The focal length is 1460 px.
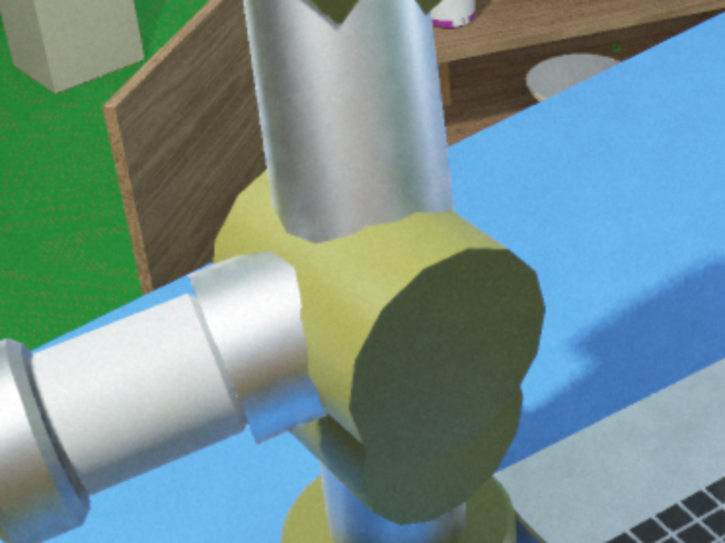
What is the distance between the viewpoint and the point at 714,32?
1.359 meters

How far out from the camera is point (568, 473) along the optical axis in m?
0.878

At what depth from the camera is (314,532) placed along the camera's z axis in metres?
0.829

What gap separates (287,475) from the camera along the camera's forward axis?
92.0cm

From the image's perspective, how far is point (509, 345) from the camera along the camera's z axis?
618mm

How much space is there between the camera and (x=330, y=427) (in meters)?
0.728

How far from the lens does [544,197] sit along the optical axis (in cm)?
115.0

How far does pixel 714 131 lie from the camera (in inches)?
47.66
